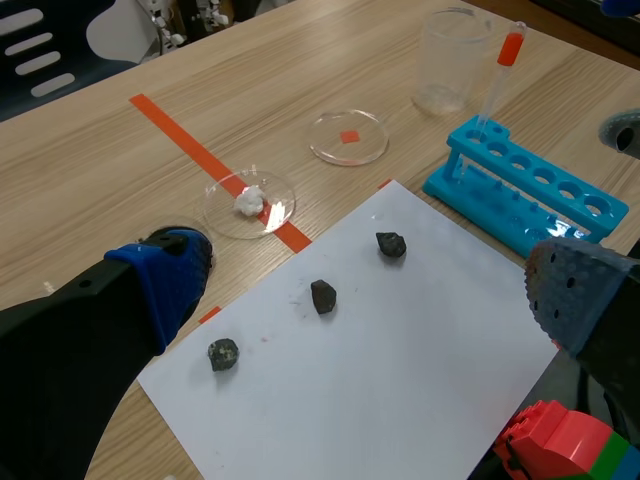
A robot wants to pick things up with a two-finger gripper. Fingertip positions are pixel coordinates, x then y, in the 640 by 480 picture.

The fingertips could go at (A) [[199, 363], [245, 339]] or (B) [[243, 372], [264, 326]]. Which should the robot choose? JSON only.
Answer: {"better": "A", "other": "misses"}

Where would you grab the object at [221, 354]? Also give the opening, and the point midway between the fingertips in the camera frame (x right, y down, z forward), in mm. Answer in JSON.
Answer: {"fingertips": [[215, 336], [236, 380]], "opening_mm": 39, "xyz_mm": [-73, 82, 293]}

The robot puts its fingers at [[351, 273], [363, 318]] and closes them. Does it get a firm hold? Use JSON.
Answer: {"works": false, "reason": "misses"}

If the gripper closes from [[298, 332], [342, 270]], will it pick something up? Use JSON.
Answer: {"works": true}

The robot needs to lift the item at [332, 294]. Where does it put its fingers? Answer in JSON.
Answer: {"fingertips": [[299, 303], [346, 295]]}

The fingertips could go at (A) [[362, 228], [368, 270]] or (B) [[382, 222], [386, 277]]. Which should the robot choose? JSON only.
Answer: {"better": "B", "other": "slips"}

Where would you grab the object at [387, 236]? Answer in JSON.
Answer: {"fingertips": [[391, 221], [393, 280]]}

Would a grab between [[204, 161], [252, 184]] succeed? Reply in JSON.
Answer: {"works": false, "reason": "misses"}

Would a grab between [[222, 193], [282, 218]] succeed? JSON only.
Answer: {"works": true}

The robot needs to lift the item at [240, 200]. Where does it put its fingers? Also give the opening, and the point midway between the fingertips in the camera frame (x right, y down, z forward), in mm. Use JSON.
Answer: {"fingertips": [[233, 195], [274, 212]], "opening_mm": 48, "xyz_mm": [-69, -42, 385]}

